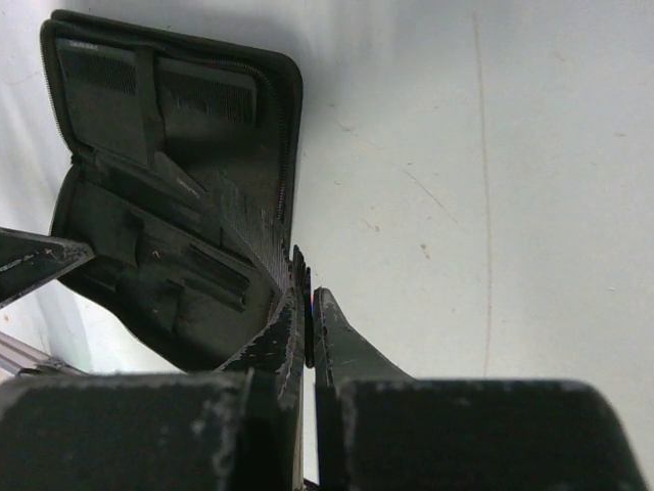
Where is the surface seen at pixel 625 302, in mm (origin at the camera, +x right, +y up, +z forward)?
(116, -22, 173)

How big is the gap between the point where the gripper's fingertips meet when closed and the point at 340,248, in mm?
92

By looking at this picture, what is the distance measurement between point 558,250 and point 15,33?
43.1 cm

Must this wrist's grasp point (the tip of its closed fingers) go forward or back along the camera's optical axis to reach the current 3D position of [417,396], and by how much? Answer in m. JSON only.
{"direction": "back", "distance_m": 0.115}

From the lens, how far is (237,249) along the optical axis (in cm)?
26.9

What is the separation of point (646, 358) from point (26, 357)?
67.0 centimetres

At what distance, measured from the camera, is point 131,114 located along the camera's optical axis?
10.92 inches

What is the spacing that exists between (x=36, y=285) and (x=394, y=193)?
26.5cm

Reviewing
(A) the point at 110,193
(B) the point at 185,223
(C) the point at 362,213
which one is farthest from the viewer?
(A) the point at 110,193

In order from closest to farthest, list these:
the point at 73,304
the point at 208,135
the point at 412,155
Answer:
1. the point at 412,155
2. the point at 208,135
3. the point at 73,304

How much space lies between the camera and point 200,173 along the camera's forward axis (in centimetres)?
26.3

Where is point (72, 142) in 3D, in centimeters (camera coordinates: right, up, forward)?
(-19.5, 7.9, 32.8)

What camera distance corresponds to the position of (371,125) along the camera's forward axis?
20.8 cm

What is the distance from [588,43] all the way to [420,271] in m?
0.113

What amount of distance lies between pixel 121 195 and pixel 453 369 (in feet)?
0.854

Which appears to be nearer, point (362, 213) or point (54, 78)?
point (362, 213)

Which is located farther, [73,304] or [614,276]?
[73,304]

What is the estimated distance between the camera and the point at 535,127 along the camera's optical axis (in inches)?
6.78

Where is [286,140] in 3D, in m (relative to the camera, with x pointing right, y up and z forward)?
(-0.021, 0.053, 0.223)

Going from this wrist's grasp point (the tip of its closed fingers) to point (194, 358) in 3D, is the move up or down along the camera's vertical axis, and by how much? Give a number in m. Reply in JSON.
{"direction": "down", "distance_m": 0.061}

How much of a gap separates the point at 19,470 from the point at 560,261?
0.192 m

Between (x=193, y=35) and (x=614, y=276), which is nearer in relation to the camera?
(x=614, y=276)

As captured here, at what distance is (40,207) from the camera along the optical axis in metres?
0.419

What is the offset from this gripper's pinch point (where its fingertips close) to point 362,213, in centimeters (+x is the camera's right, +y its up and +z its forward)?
(2.3, 3.4, 7.6)

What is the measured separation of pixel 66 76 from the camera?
0.300 metres

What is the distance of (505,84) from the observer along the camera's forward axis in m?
0.173

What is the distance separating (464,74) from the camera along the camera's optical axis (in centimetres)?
18.0
